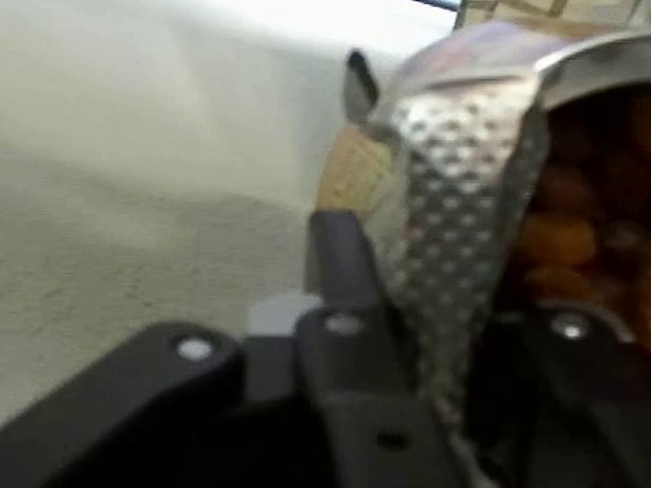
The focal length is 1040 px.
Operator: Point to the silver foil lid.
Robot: (462, 193)
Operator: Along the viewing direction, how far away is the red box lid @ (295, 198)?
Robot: Not in view
